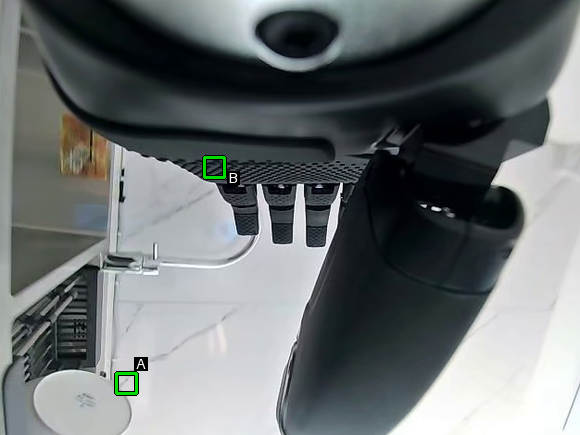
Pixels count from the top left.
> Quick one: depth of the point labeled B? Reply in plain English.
From where the picture was taken, the point labeled B is about 0.097 m away.
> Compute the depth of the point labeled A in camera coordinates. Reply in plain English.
The estimated depth of the point labeled A from the camera is 0.732 m.
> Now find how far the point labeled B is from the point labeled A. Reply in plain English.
The segment joining the point labeled A and the point labeled B has a length of 0.873 m.
